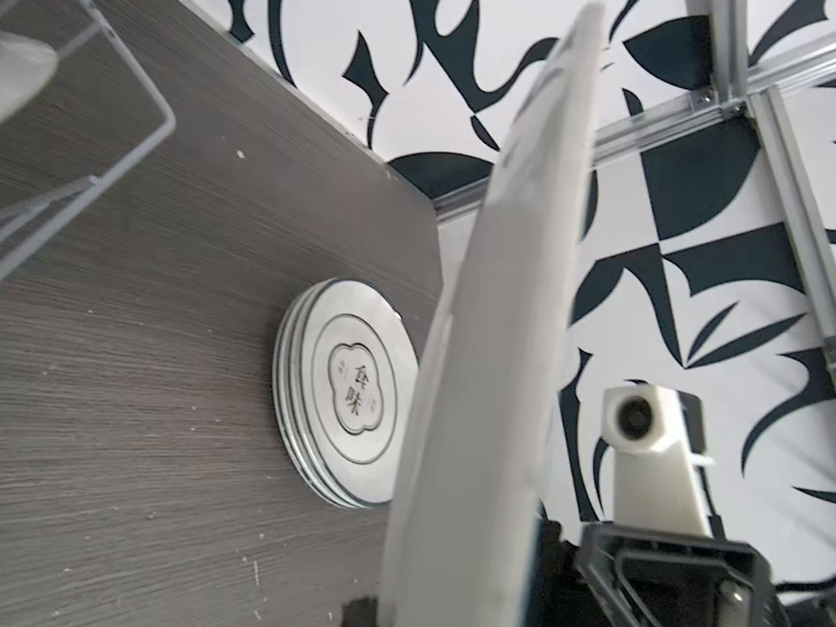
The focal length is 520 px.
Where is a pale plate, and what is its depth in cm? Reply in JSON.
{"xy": [356, 345], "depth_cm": 52.5}
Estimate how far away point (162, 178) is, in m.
0.39
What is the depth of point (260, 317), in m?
0.45
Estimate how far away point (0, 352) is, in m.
0.28
